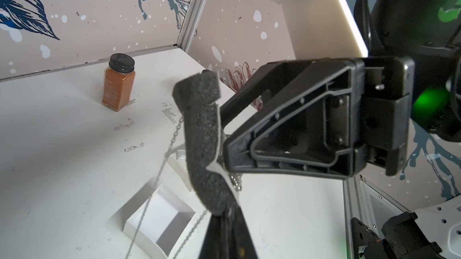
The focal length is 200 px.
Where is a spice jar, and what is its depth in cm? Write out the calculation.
Position in the image: (119, 73)
Opposite edges: (111, 108), (124, 54)
Span in pixels = sqrt((124 - 111)^2 + (108 - 54)^2) = 56 px
Physical span ≈ 11.1 cm
Distance = focal length * physical span / span in pixels = 200 * 11.1 / 56 = 39.6 cm
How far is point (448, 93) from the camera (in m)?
0.162
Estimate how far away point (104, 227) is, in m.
0.267
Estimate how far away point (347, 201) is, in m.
0.543
